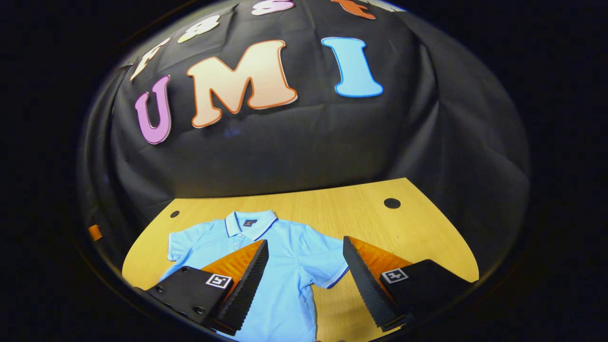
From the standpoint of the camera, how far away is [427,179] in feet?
1.75

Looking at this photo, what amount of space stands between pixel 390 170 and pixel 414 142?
6.66 inches

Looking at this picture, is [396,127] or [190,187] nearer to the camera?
[396,127]

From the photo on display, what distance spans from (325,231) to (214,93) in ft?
1.79

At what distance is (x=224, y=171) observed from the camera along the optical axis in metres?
0.47

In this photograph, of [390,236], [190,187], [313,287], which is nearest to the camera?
[313,287]

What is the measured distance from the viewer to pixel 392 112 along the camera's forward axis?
1.353ft

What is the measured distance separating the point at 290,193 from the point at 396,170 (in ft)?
1.37

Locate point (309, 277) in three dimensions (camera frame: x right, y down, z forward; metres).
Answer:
(0.009, 0.215, 0.223)

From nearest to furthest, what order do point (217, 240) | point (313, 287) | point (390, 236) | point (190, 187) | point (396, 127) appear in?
point (313, 287)
point (390, 236)
point (217, 240)
point (396, 127)
point (190, 187)

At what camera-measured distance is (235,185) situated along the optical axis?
0.51m

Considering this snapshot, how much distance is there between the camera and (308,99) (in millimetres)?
389

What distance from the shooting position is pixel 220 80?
0.33m

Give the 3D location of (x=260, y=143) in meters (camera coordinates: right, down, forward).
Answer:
(-0.131, -0.108, 0.436)

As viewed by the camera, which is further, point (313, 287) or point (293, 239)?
point (293, 239)

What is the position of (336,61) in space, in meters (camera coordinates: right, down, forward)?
(0.100, -0.402, 0.342)

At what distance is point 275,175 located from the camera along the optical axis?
49.2cm

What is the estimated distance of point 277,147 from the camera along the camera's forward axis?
446mm

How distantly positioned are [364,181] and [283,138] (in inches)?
13.02

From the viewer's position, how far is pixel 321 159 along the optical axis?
47.4 centimetres

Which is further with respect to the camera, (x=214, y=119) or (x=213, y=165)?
(x=213, y=165)

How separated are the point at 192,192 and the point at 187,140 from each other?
0.25 meters

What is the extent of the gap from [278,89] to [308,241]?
18.14 inches
